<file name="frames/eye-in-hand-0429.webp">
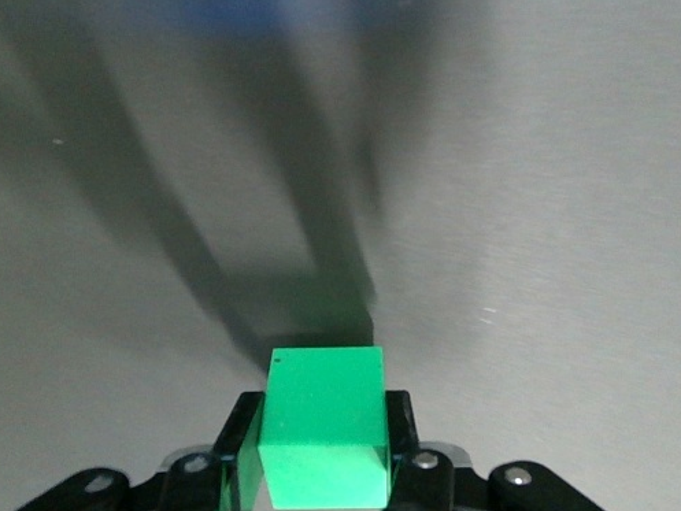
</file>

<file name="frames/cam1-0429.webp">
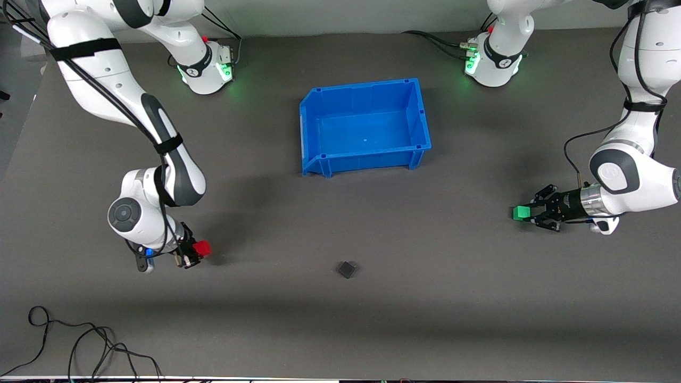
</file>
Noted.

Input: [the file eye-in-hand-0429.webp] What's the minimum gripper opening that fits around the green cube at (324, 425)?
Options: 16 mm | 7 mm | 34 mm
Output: 34 mm
